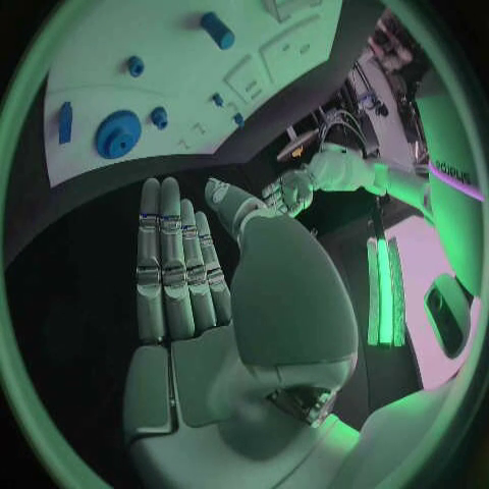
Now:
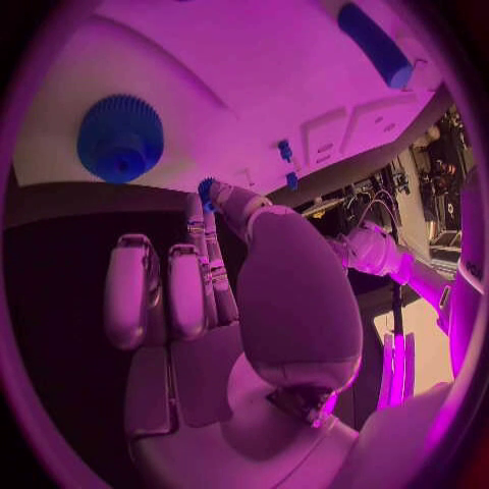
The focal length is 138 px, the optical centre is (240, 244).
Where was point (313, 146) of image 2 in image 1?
[240, 88]
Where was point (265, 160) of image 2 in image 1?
[208, 112]
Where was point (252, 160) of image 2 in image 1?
[198, 116]
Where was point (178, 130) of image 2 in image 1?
[147, 117]
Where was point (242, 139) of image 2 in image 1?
[185, 105]
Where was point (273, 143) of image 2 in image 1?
[209, 98]
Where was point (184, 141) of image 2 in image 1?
[151, 121]
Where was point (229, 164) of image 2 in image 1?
[184, 124]
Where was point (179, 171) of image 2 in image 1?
[152, 141]
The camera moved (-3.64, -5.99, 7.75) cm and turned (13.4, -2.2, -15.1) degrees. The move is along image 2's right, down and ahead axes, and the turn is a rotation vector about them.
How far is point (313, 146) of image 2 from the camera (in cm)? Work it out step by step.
In image 1: (240, 88)
Lens distortion: too large to triangulate
Depth ~ 14.7 cm
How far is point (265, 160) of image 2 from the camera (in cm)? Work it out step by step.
In image 1: (208, 112)
Lens distortion: too large to triangulate
Depth ~ 16.9 cm
